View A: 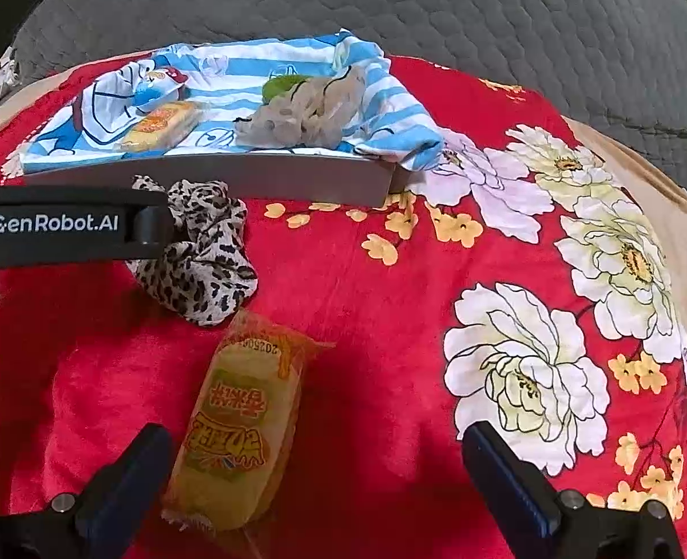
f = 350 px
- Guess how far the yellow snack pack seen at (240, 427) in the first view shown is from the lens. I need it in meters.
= 0.115
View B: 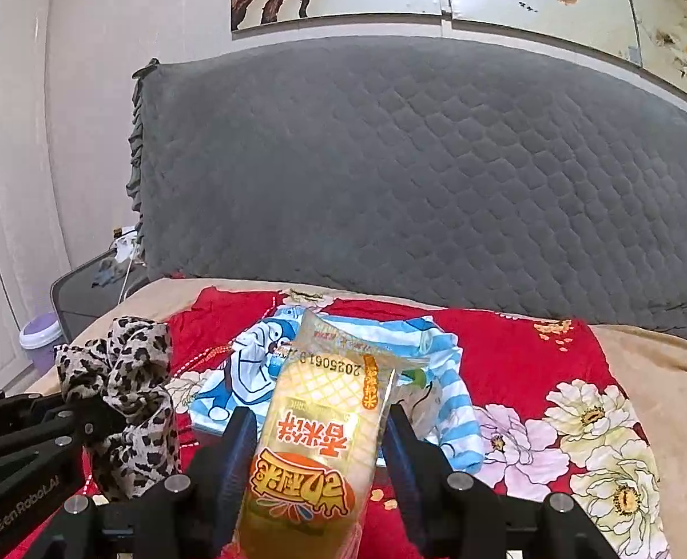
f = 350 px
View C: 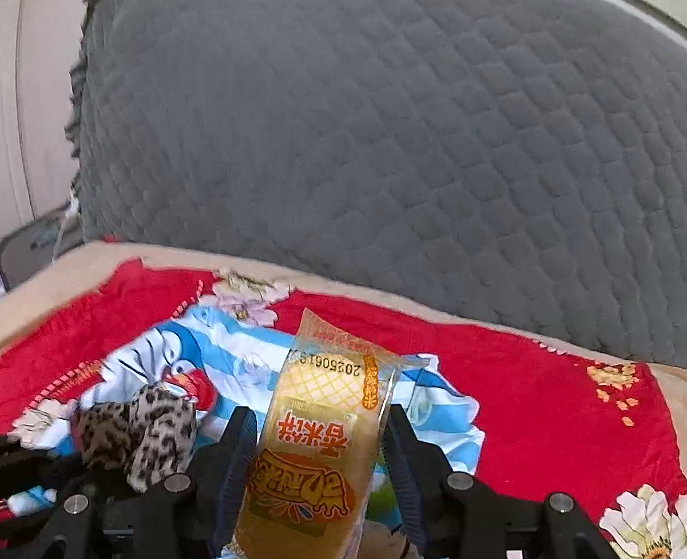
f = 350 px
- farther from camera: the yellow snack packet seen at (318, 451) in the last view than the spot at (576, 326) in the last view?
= No
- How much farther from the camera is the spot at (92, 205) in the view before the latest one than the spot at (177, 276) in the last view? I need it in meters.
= 0.736
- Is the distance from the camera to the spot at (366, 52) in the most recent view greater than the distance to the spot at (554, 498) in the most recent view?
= Yes
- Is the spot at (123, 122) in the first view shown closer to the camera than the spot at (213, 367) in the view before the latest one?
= Yes
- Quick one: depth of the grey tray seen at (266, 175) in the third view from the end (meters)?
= 0.220
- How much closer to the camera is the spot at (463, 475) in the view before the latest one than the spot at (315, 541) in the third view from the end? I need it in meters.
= 0.031
